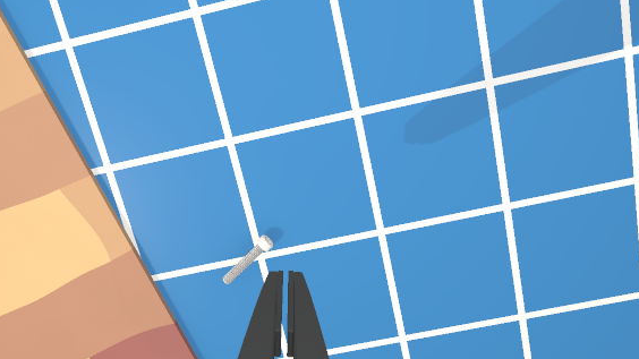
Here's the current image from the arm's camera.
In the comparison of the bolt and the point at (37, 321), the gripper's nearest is the bolt.
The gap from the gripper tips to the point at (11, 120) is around 12.5 centimetres.
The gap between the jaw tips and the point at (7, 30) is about 13.8 centimetres.
